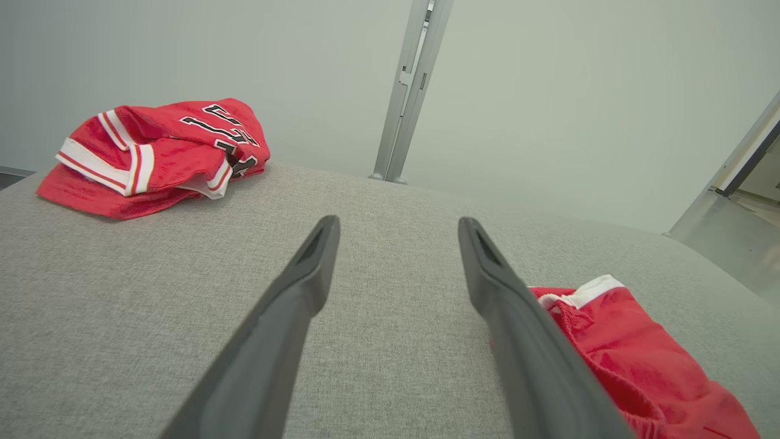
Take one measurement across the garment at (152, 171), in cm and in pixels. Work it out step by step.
Physical size ≈ 10.5 cm
Edges: (138, 106), (161, 209)
Apparent size = sqrt((161 - 138)^2 + (209 - 106)^2) = 106 px
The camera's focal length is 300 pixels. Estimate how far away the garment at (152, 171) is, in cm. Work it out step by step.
Depth = focal length * physical size / apparent size = 300 * 10.5 / 106 = 29.7 cm
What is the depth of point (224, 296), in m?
0.216
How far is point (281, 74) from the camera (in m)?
0.640
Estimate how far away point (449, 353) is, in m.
0.219
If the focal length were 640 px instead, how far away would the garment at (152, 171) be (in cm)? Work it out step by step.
Depth = focal length * physical size / apparent size = 640 * 10.5 / 106 = 63.4 cm
